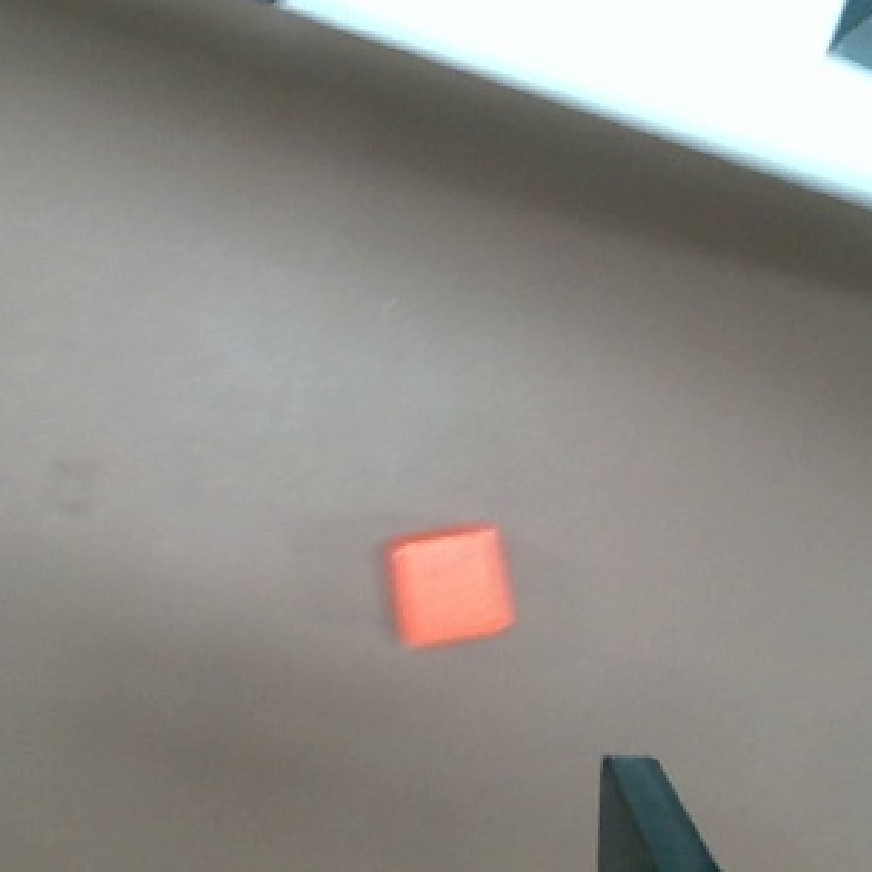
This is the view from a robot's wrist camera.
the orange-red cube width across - 6.3 cm
